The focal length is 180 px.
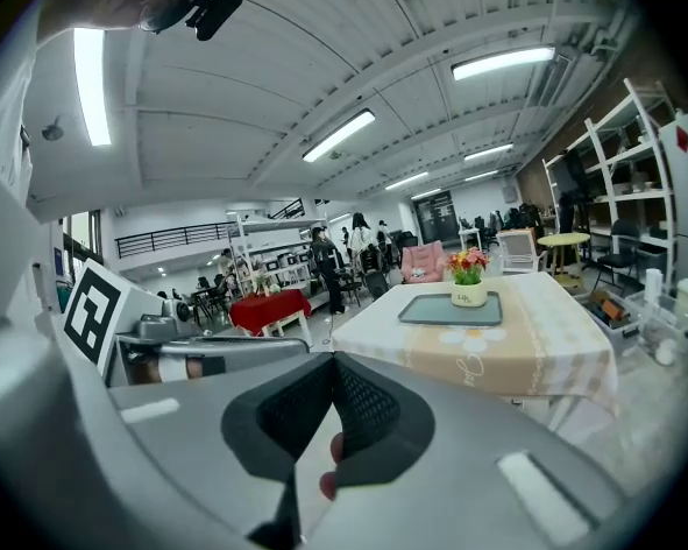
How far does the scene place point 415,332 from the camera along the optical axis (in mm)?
503

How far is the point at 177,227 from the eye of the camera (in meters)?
5.336

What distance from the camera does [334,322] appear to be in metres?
2.650

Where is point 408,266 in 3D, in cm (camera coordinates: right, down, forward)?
(96.8, -12.8, 258.4)

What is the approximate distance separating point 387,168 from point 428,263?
9.654 feet

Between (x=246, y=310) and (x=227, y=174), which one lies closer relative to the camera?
(x=246, y=310)

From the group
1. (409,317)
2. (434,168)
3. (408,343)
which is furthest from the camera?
(434,168)

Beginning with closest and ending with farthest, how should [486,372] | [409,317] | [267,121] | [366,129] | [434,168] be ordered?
1. [486,372]
2. [409,317]
3. [267,121]
4. [366,129]
5. [434,168]

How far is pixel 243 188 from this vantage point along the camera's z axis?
286.3cm

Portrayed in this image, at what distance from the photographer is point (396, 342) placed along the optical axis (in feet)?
1.598

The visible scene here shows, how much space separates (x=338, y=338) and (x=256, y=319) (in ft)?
4.373

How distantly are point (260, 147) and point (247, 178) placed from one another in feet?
3.132

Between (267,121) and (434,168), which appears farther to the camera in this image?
(434,168)

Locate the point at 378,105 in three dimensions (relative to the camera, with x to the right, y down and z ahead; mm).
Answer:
(489, -2251, 1757)

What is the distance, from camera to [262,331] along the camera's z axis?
1.679 metres

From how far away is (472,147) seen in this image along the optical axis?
3262mm

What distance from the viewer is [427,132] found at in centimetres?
243.6

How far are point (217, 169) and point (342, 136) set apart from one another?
81.29 inches

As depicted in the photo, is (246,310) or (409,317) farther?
(246,310)

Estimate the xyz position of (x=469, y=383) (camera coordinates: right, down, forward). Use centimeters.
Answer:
(30.3, 26.5, 34.0)

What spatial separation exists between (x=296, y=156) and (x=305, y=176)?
35.34 inches

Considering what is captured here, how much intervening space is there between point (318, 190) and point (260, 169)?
1926mm

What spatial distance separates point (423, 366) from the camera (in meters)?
0.415
